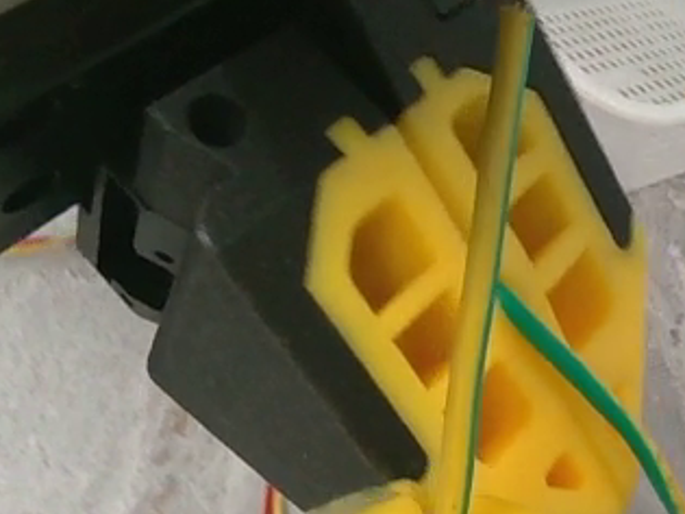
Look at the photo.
What's the range from the camera to the point at [44, 295] (centimeters)? A rough figure will do.
Answer: 39 cm
Find the depth of the point at [594, 55]. Give it in centimeters. A rough figure will do.
Answer: 61 cm
farther from camera: the point at [18, 358] than the point at [164, 140]? Answer yes or no.
Answer: Yes
How far away from the viewer does the point at [575, 441] sit (centimeters)? A rough figure will do.
Answer: 11 cm
Depth estimate for the point at [394, 105], please. Give it in centimeters. A rough figure will do.
Answer: 10 cm
Find the distance between the point at [81, 49] and the camera. Give it in centimeters. A rough figure will do.
Answer: 8 cm
